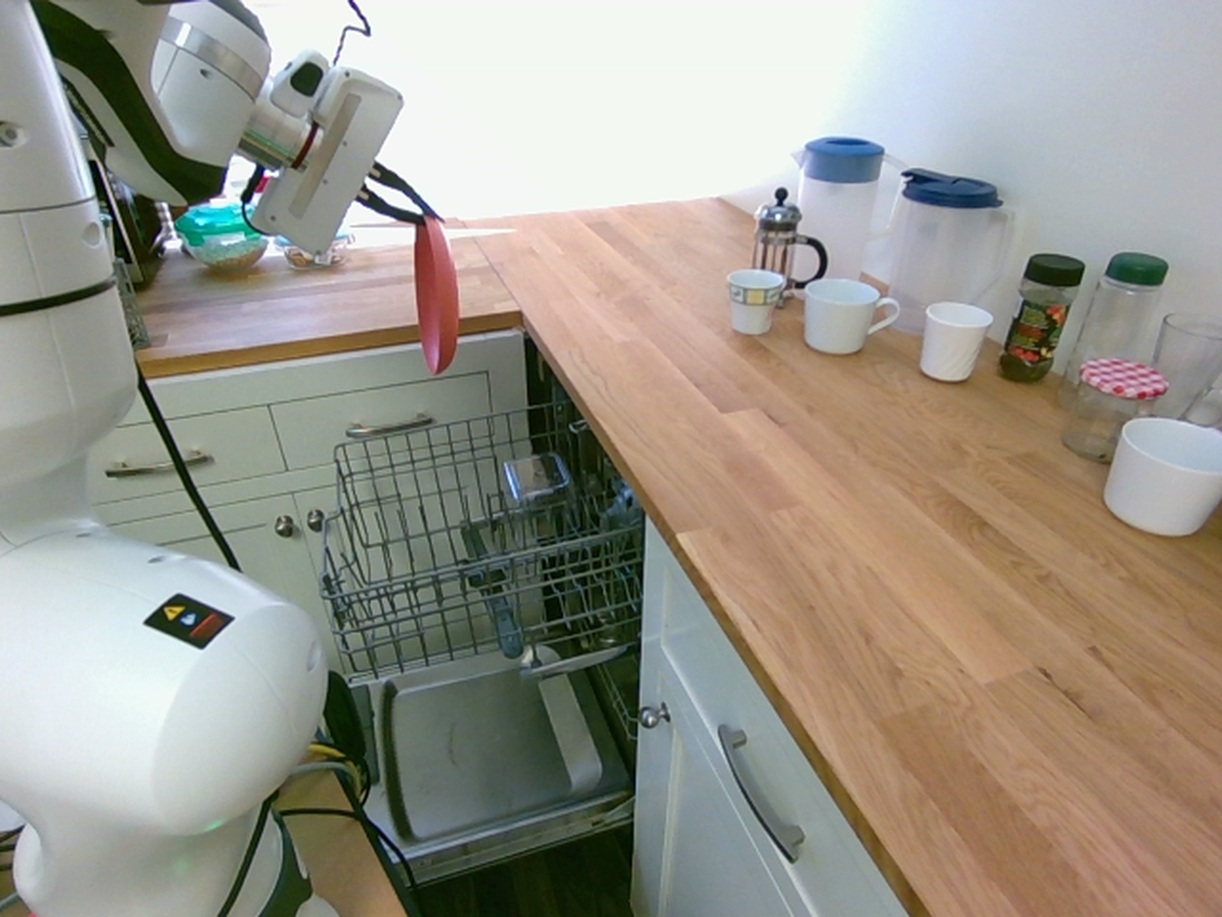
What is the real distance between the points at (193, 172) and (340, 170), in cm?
19.7
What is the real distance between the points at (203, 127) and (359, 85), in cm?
19.6
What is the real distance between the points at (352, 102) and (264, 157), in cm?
10.7
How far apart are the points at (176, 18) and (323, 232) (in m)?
0.24
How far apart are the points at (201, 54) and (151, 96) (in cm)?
11.0
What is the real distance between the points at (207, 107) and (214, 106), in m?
0.007
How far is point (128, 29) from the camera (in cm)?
45.7
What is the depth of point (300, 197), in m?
0.79
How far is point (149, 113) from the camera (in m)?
0.53
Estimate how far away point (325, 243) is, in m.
0.82
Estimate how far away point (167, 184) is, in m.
0.61
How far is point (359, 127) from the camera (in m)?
0.78
